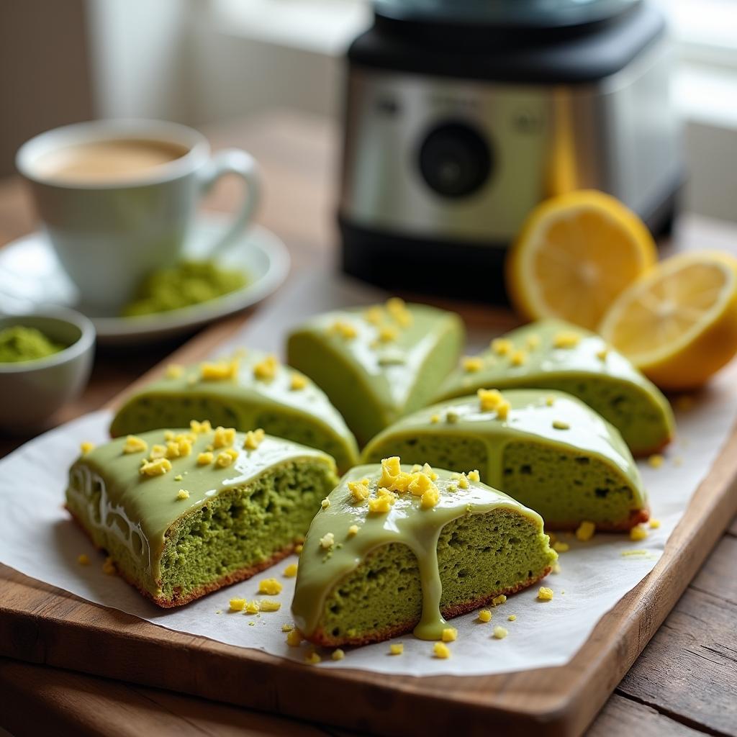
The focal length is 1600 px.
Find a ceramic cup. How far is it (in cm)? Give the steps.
Location: (128, 204)
Edges: (44, 228), (256, 169)
Apparent size = sqrt((256 - 44)^2 + (228 - 169)^2) = 220 px
Actual size ≈ 10.3 cm
Depth = focal length * actual size / apparent size = 1600 * 10.3 / 220 = 74.9 cm
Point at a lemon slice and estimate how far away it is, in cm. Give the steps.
Location: (577, 256)
Edges: (512, 299), (639, 218)
Apparent size = sqrt((639 - 512)^2 + (299 - 218)^2) = 151 px
Actual size ≈ 6.8 cm
Depth = focal length * actual size / apparent size = 1600 * 6.8 / 151 = 72.1 cm
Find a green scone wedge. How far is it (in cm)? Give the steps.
Location: (528, 453)
Edges: (400, 420), (643, 489)
Apparent size = sqrt((643 - 400)^2 + (489 - 420)^2) = 253 px
Actual size ≈ 9.6 cm
Depth = focal length * actual size / apparent size = 1600 * 9.6 / 253 = 60.7 cm
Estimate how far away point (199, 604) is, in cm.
58.1
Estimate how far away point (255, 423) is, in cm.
64.5
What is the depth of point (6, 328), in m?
0.68
